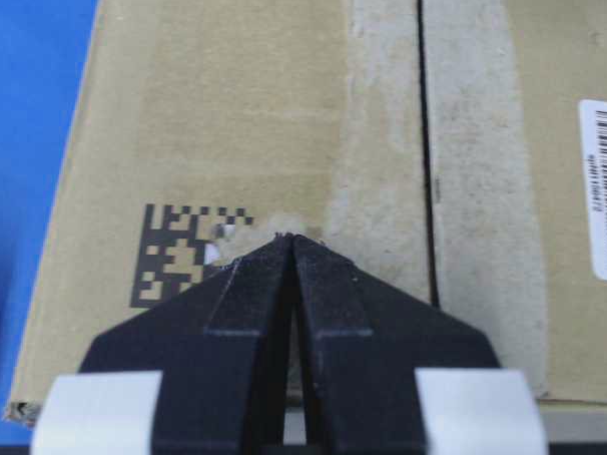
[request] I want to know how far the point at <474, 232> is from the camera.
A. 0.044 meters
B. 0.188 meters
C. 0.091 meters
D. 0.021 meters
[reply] B.
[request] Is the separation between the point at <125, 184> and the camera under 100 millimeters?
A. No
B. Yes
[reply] A.
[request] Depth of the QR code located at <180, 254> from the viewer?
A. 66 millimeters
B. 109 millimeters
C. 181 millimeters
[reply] C.
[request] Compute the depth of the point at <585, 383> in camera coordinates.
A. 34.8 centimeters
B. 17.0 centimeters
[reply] B.
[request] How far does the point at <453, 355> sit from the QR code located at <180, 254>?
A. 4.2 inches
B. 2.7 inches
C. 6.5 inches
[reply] A.
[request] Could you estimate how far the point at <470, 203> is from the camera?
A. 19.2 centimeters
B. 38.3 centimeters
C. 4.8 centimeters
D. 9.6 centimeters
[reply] A.
